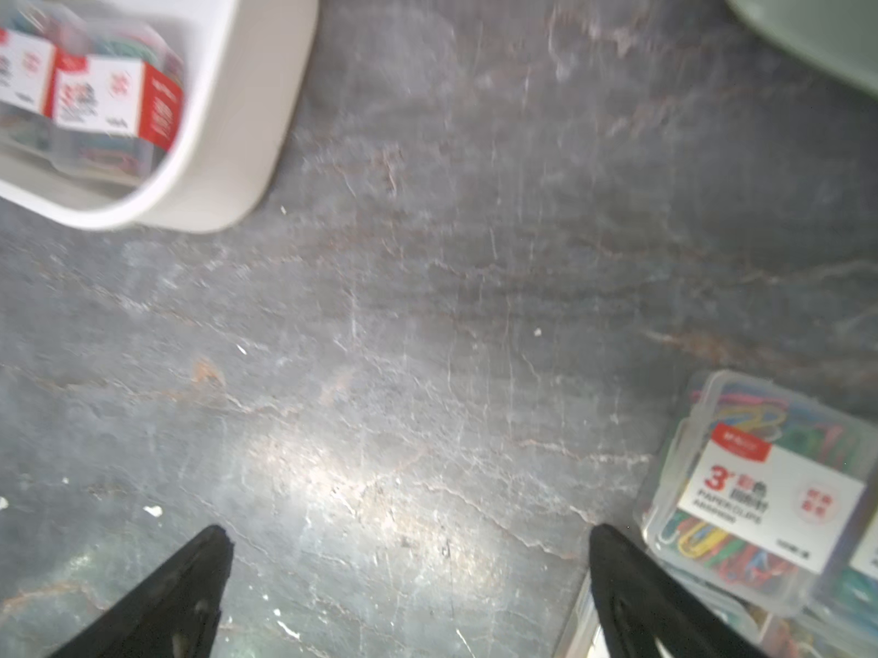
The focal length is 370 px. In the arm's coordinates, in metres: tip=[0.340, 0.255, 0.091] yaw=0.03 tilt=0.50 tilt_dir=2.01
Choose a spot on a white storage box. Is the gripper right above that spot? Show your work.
White storage box: at (243, 42)
Going straight down, the gripper lands at: (448, 440)
Offset right in the image ≈ -0.066 m
Offset up in the image ≈ 0.144 m
Image right, in the arm's axes = (cos(yaw), sin(yaw)) = (cos(0.03), sin(0.03)) = (1.000, 0.030)
Image up, in the arm's axes = (-sin(yaw), cos(yaw)) = (-0.030, 1.000)
Move = offset right × image right + offset up × image up = -0.066 × (1.000, 0.030) + 0.144 × (-0.030, 1.000) = (-0.070, 0.142) m
Goal = tip + move = (0.340, 0.255) + (-0.070, 0.142) = (0.270, 0.397) m
Length of the move = √((-0.070)² + 0.142²) = 0.158 m
Lined up (within 0.02 m)? 0.158 ≥ 0.02, so no
